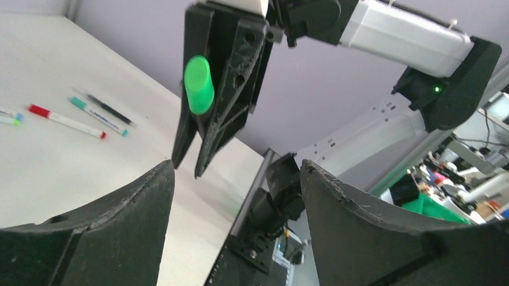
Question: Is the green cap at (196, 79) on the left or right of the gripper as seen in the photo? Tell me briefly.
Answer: Left, no doubt.

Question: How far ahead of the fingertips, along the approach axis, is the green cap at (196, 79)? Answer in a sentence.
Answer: It's 5.2 cm.

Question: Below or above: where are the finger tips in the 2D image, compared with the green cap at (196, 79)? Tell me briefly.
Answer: The finger tips appear below the green cap at (196, 79) in the 2D image.

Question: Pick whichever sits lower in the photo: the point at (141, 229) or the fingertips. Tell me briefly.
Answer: The point at (141, 229) is lower in the photo.

